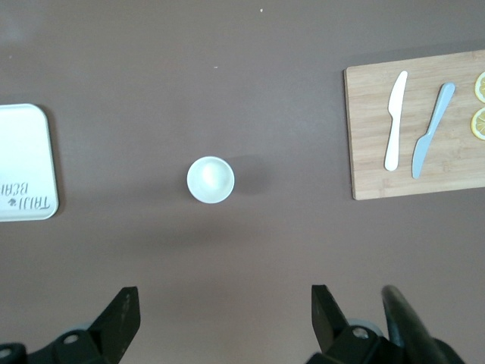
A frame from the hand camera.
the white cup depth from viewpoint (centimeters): 49.0
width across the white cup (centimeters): 7.7
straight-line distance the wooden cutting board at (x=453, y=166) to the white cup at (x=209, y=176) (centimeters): 44.0
